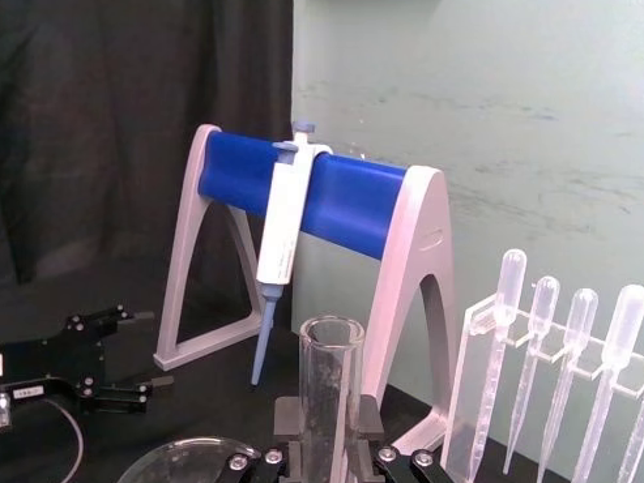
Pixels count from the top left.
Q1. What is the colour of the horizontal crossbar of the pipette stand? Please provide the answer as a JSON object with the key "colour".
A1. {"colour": "blue"}

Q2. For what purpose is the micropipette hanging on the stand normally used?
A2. It is normally used to measure and transfer small, precise volumes of liquid.

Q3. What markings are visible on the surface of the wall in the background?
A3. The wall bears faint, irregular horizontal scuffs and streaks.

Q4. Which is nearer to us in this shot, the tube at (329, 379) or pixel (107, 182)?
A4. tube at (329, 379)

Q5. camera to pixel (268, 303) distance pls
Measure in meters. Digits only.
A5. 0.452

